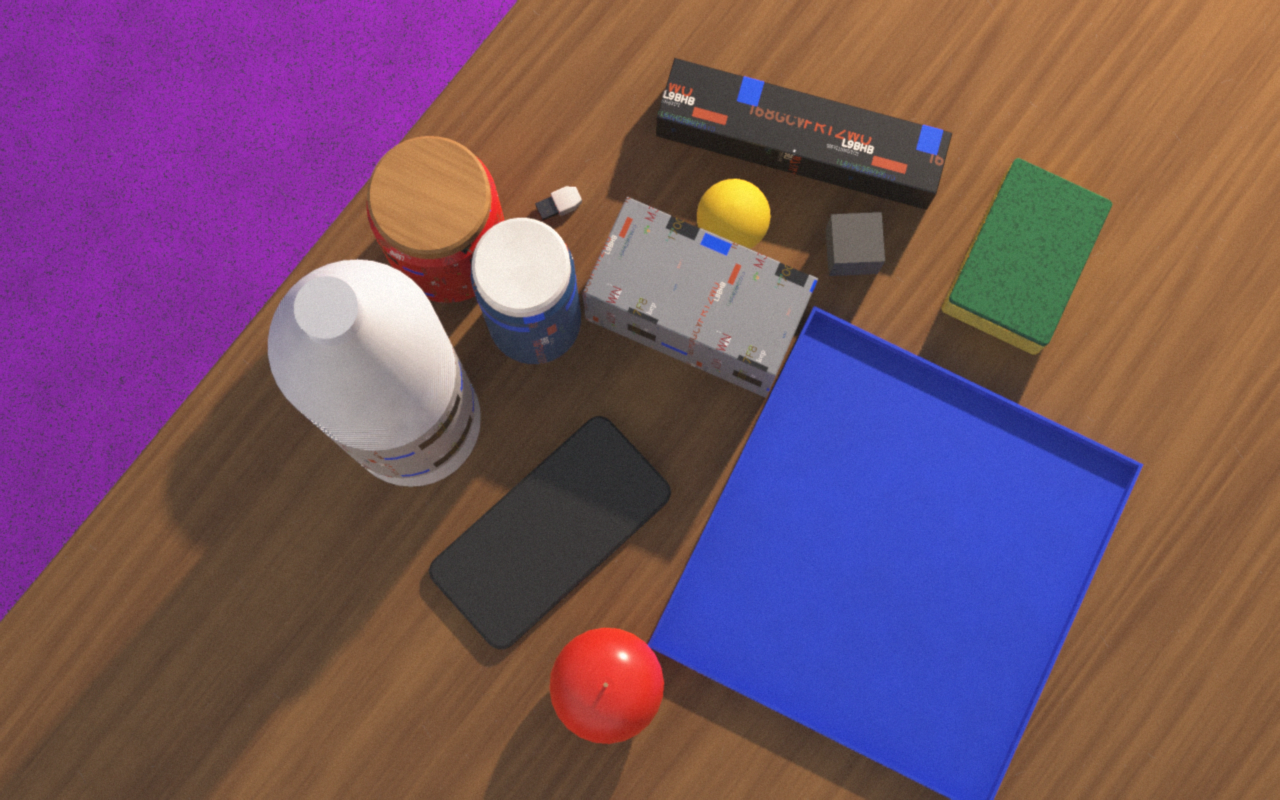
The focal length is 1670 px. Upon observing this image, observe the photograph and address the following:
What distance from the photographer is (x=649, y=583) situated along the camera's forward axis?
3.488 feet

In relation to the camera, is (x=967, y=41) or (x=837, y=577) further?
(x=967, y=41)

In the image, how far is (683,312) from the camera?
1019 mm

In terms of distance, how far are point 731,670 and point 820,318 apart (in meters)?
0.23

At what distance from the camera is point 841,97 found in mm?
1122

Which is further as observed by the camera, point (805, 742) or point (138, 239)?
point (138, 239)

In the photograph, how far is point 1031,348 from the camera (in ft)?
3.54

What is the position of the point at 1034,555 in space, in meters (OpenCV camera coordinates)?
(0.252, 0.099, 1.064)

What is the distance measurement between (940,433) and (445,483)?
0.32 meters

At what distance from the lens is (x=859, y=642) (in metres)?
1.05

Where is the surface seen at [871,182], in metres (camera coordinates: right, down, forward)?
(0.151, -0.142, 1.085)

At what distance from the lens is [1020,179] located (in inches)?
42.45

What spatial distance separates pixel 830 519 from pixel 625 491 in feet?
0.43

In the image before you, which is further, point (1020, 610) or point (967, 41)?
point (967, 41)

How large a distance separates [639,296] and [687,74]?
0.540 feet

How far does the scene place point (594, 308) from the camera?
105.0 cm

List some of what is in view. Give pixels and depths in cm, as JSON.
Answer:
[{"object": "jar", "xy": [527, 290], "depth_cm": 95.0}, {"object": "block", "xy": [855, 244], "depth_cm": 107.0}]

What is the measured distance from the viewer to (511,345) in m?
1.04
